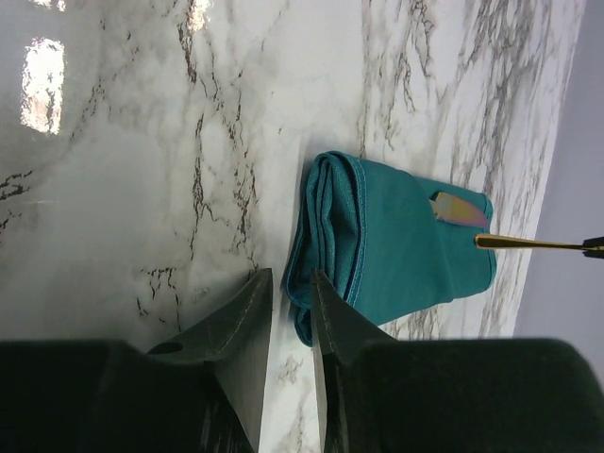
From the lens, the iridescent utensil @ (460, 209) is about 278 millimeters away.
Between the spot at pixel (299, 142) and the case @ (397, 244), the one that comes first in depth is the spot at pixel (299, 142).
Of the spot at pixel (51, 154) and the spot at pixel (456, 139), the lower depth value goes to the spot at pixel (51, 154).
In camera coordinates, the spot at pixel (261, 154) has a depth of 141 millimeters.
